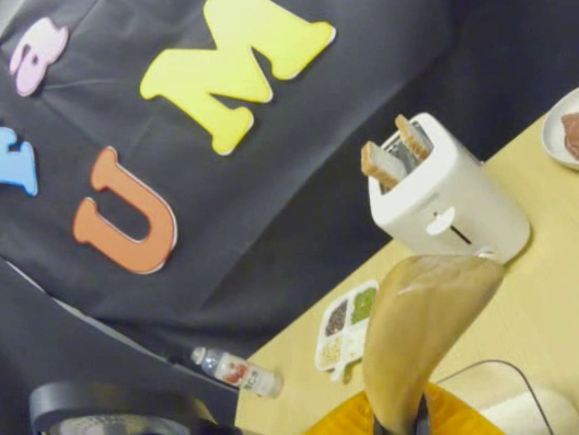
Camera-to-spot at (332, 329) range? Use cm. Answer: 60.0 centimetres
What's the camera depth reading for the spot at (311, 242)? Use cm. Answer: 77.2 centimetres
Estimate how far the spot at (467, 109) lies from the spot at (311, 242) in the physical scene. Use cm. Answer: 45.7 centimetres
The spot at (469, 174) is how far from the camera? Use cm. Answer: 31.1 centimetres
For this photo, is the spot at (307, 126) or the spot at (184, 324) closer to the camera? Answer: the spot at (307, 126)
